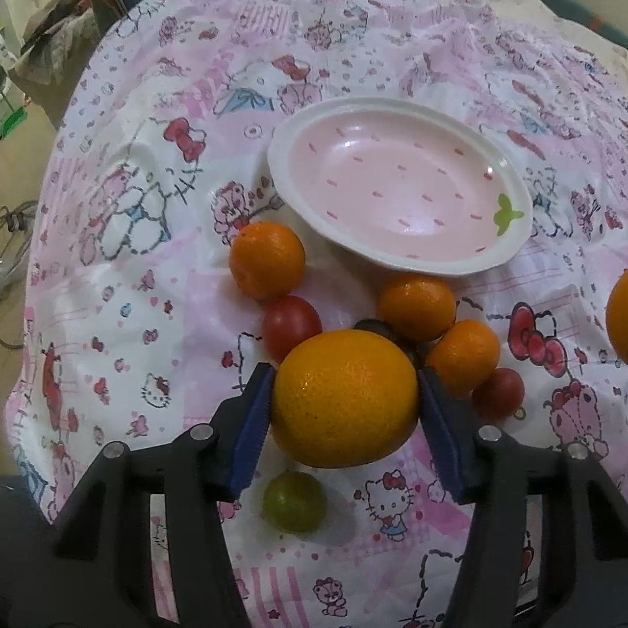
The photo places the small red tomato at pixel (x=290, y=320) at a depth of 0.156 m.
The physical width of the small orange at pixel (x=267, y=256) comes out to 0.041 m.
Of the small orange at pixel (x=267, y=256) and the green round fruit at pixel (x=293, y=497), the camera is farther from the small orange.
